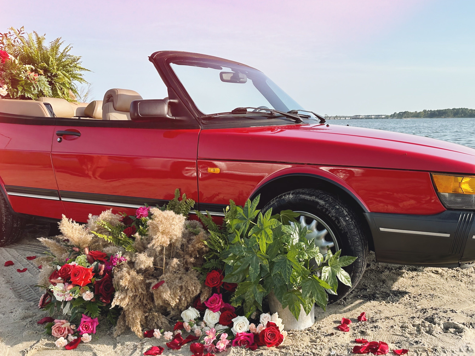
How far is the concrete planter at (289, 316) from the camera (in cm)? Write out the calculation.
Endpoints: (268, 303), (314, 320)
Real span ~ 31.5 cm
Span in pixels = sqrt((314 - 268)**2 + (320 - 303)**2) = 49 px
Focal length ~ 420 px
Depth = focal length * real span / span in pixels = 420 * 31.5 / 49 = 270.0 cm
